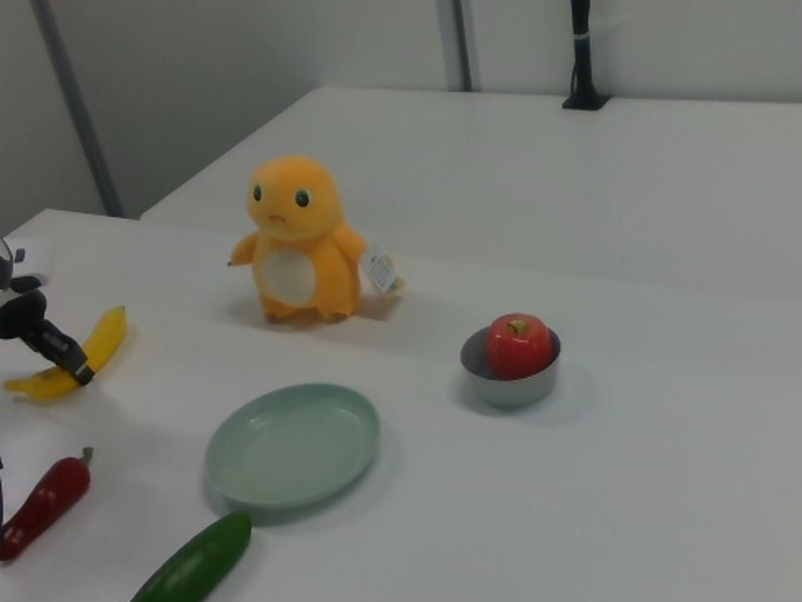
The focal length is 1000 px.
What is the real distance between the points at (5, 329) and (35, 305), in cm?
4.4
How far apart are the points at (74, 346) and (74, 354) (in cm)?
1.5
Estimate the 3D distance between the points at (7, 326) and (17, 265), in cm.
8.7
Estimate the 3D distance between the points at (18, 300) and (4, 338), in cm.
5.9
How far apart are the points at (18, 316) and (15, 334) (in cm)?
2.7
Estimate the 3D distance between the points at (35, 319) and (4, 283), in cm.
15.2
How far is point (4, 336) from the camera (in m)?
1.192
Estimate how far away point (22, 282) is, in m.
1.136
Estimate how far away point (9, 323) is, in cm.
117.6
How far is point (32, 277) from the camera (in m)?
1.134
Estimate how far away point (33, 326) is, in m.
1.197
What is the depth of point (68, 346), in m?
1.210
